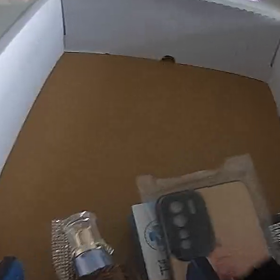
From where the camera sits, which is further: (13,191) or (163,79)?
(163,79)

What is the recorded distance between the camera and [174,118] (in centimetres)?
29.7

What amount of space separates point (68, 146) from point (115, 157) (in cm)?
4.4

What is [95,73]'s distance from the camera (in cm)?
33.6

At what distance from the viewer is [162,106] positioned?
0.31 m

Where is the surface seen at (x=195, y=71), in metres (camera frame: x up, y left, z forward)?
(0.086, -0.070, 0.355)

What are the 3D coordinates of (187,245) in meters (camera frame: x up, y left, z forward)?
(-0.059, -0.028, 0.159)

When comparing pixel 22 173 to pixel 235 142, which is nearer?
pixel 22 173

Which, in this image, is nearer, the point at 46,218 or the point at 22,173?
the point at 46,218

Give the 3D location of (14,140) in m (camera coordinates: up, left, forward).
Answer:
(0.002, 0.120, 0.263)

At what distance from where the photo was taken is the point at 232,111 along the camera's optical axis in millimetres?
313

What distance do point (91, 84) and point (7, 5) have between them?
196.5cm

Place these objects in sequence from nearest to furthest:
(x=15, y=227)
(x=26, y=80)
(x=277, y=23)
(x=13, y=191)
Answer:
1. (x=15, y=227)
2. (x=13, y=191)
3. (x=26, y=80)
4. (x=277, y=23)

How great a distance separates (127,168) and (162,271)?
0.11m

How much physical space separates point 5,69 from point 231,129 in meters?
0.23

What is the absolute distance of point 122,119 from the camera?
0.29 meters

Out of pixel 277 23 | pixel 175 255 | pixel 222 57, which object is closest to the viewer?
pixel 175 255

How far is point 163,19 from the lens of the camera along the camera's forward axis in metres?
0.33

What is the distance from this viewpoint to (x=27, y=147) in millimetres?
259

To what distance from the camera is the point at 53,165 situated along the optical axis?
24.8 centimetres

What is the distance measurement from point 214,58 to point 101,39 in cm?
14.4

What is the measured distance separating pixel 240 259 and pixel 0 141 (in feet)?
0.69

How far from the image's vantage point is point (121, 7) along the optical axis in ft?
1.06
